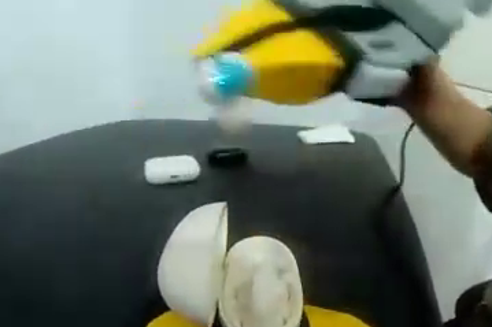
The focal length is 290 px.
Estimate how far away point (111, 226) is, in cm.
19.7
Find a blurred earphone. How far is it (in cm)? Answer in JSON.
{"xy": [224, 82], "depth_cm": 9.0}
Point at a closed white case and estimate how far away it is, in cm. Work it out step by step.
Position in the image: (171, 168)
Endpoints: (144, 172), (200, 167)
Size in the image = √((200 - 144)² + (172 - 167)²) = 56 px
True size ≈ 6.0 cm
Distance = focal length · true size / size in the image = 290 · 6.0 / 56 = 31.1 cm
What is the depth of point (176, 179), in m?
0.289
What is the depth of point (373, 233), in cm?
19.8
